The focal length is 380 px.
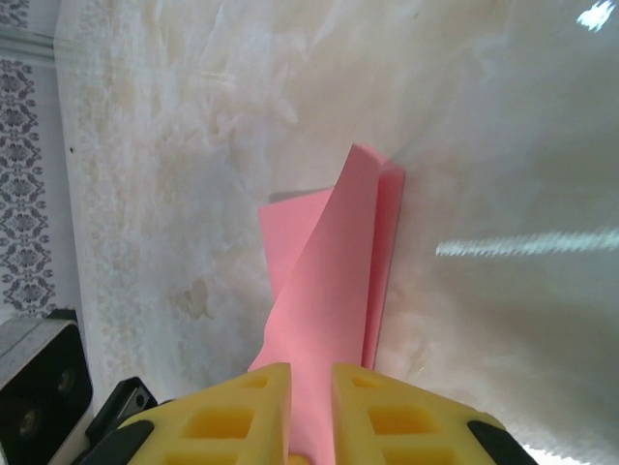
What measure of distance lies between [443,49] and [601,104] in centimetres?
4.2

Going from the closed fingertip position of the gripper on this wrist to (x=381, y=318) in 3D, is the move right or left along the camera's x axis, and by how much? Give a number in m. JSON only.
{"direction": "right", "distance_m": 0.023}

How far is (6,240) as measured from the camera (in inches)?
24.06

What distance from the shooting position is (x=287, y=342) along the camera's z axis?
0.526 ft

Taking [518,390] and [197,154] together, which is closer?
[518,390]

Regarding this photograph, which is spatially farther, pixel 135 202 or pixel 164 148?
pixel 135 202

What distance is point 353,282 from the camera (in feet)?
0.43

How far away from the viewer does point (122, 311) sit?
0.41m

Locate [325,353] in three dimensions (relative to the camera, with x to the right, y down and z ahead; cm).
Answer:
(0.6, 4.5, 14.6)

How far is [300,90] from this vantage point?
0.15 m

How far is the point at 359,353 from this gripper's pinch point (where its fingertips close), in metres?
0.04

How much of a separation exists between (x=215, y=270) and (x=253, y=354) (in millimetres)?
55

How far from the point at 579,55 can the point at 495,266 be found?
50 millimetres

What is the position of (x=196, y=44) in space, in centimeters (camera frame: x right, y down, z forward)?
(-6.5, -11.1, 21.8)

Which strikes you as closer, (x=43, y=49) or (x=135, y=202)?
(x=135, y=202)

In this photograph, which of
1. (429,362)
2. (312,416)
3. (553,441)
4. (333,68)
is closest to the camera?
(553,441)

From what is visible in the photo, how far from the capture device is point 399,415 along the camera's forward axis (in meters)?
0.07

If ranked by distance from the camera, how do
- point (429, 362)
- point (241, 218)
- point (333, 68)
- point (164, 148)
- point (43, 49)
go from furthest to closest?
point (43, 49)
point (164, 148)
point (241, 218)
point (333, 68)
point (429, 362)

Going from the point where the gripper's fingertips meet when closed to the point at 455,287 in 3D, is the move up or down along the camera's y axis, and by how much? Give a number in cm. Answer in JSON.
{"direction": "up", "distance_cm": 2.1}

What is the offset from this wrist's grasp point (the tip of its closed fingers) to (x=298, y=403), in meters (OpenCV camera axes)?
(-0.006, 0.035, 0.067)

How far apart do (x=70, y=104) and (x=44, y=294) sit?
1.021ft

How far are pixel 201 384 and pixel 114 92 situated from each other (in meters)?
0.28

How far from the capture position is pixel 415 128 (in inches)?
4.39

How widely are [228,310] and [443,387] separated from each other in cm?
13.3

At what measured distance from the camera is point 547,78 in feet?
0.28

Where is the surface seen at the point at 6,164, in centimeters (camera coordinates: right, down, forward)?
(-50.0, -11.9, 61.9)

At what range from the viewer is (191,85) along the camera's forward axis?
228 millimetres
